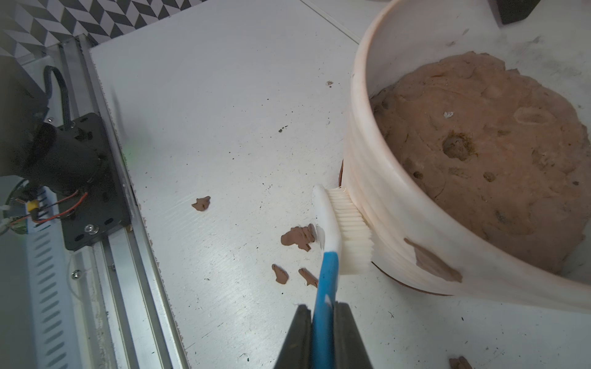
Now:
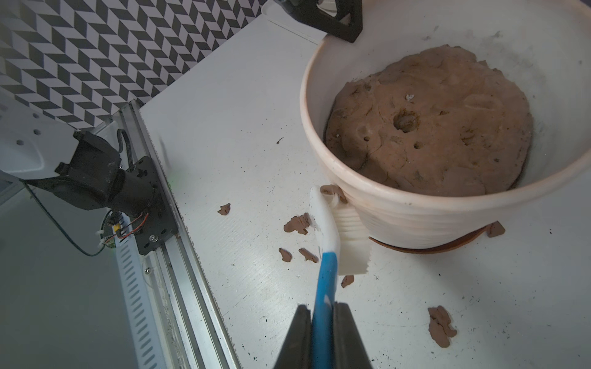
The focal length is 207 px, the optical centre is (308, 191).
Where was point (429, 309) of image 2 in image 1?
[451, 360]
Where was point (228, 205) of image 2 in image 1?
[207, 198]
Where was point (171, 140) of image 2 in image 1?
[134, 100]
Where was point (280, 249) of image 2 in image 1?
[273, 266]
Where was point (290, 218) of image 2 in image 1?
[290, 227]
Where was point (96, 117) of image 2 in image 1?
[19, 45]
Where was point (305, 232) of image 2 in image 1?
[307, 248]
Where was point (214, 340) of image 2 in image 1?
out of view
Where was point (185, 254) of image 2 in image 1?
[137, 257]
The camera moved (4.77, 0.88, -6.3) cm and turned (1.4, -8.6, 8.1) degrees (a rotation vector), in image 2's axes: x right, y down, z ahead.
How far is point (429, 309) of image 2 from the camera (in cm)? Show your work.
Same point in image 1: (451, 360)
Lens distortion: small, but non-square pixels can throw off triangulation
Depth ~ 23.4 cm
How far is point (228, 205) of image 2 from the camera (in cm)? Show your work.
Same point in image 1: (207, 198)
Lens distortion: small
With the camera's turn undone = (207, 198) rotated by (-1.4, 8.6, -8.1) degrees = (245, 214)
Parallax in x = 245 - 228 = 17 px
Pixels from centre = 245 - 308 = -63 px
Depth = (focal length * move right - pixels from centre * move ahead) / parallax = (207 * 4.77 - (-63) * (-6.3)) / 17 = (987.39 - 396.9) / 17 = 590.49 / 17 = 34.7 cm
